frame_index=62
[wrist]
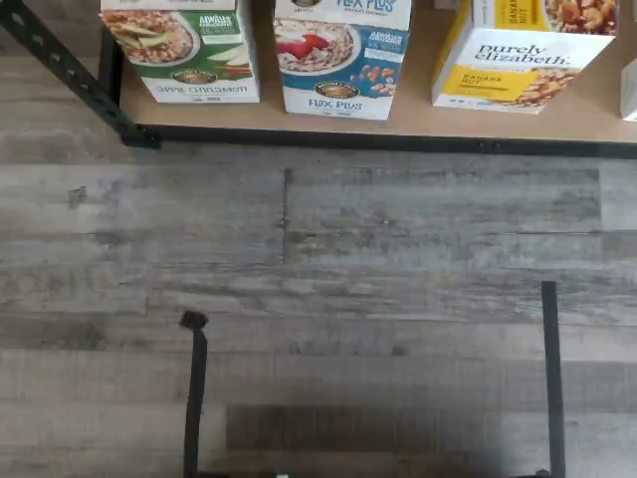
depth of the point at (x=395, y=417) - 77.2 centimetres
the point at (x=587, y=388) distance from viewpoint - 77.3 centimetres
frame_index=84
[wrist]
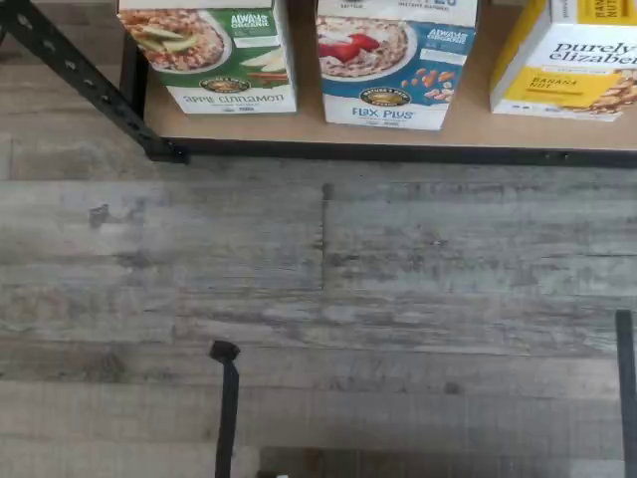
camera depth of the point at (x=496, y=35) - 66.8 centimetres
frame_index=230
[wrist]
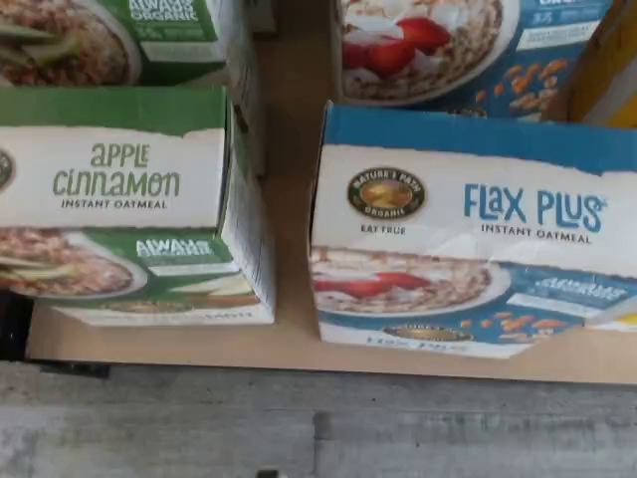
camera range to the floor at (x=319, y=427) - 47.7 centimetres
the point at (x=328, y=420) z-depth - 47.8 centimetres
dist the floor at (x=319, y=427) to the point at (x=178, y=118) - 31.1 centimetres
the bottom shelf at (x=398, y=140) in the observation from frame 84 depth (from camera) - 66.2 centimetres
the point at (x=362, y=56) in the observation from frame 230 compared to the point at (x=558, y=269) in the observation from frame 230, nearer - the point at (x=558, y=269) in the observation from frame 230
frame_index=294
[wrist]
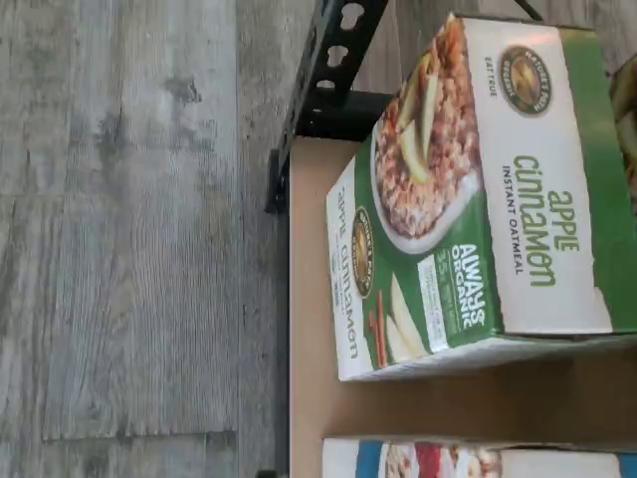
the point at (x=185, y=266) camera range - 46.7 centimetres
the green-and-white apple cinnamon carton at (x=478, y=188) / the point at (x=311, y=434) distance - 22.1 centimetres
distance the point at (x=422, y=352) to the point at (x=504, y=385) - 18.1 centimetres
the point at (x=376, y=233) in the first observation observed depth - 80.1 centimetres
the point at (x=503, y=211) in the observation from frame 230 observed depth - 22.3 centimetres
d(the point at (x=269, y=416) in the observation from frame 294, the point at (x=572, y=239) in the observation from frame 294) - 29.4 centimetres
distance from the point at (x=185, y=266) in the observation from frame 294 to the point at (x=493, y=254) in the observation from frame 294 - 31.1 centimetres
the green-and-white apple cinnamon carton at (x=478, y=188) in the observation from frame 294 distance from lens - 21.0 centimetres
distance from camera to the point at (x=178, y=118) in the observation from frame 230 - 24.0 centimetres
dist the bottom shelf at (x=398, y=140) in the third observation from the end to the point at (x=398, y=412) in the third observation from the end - 31.1 centimetres
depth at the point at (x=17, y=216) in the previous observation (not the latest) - 22.9 centimetres
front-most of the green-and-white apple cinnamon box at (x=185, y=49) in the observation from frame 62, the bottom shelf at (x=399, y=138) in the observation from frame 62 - the green-and-white apple cinnamon box
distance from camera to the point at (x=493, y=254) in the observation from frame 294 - 20.4 centimetres
